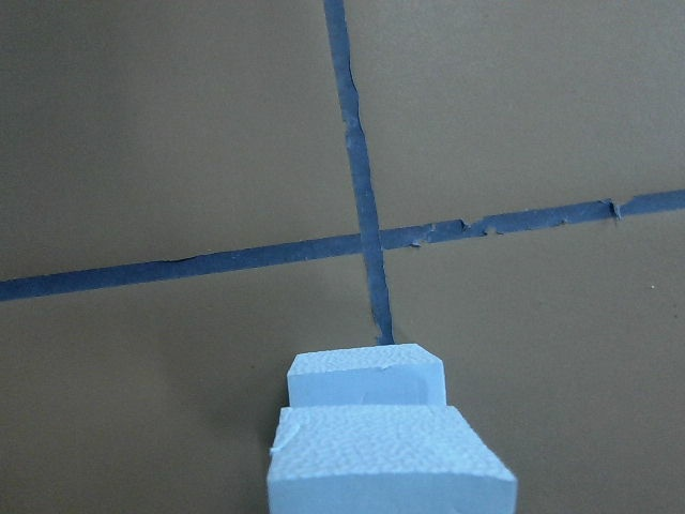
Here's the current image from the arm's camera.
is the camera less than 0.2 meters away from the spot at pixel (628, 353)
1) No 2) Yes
1
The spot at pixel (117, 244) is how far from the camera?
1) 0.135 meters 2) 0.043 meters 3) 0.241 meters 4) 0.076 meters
3
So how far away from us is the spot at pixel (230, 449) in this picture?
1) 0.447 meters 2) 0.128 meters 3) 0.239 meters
3
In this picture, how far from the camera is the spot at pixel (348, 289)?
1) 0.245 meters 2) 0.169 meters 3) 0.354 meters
1
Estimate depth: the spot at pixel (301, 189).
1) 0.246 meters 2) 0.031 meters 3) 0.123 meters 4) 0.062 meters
1
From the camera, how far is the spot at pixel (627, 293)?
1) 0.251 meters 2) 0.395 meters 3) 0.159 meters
1
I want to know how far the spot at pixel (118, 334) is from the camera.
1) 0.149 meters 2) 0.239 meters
2
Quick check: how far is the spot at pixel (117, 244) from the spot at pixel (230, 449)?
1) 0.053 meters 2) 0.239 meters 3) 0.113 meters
3
